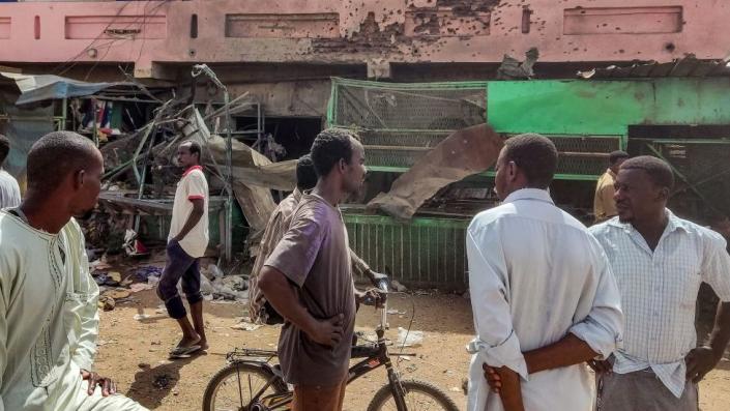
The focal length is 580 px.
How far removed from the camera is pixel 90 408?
1.90 metres

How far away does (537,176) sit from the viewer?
1950 millimetres

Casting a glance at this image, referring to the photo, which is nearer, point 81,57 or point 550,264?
point 550,264

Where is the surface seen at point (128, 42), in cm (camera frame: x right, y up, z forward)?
(-430, 296, 1048)

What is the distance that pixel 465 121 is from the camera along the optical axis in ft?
24.2

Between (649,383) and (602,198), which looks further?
(602,198)

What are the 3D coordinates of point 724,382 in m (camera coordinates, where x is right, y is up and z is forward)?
(2.97, -1.46, 4.76)

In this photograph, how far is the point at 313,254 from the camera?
2146 mm

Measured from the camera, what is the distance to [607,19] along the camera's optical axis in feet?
28.8

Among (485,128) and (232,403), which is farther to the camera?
(485,128)

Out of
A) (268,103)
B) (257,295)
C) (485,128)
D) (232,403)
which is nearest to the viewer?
(257,295)

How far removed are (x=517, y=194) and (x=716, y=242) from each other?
0.99 m

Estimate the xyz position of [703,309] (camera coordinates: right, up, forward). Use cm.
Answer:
(356, -109, 606)

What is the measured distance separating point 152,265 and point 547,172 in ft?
24.4

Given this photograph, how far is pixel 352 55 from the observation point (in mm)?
9445

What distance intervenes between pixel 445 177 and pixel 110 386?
17.9 feet

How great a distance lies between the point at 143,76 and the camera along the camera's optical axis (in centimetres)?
1035

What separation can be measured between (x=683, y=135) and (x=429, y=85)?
3231 mm

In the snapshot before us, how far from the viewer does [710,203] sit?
6.56 meters

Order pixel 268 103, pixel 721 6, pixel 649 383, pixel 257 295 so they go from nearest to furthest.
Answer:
pixel 649 383 < pixel 257 295 < pixel 721 6 < pixel 268 103

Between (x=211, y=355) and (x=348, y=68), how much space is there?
6.11 metres

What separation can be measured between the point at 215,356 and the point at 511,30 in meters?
6.67

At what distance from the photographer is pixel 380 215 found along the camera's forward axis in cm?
748
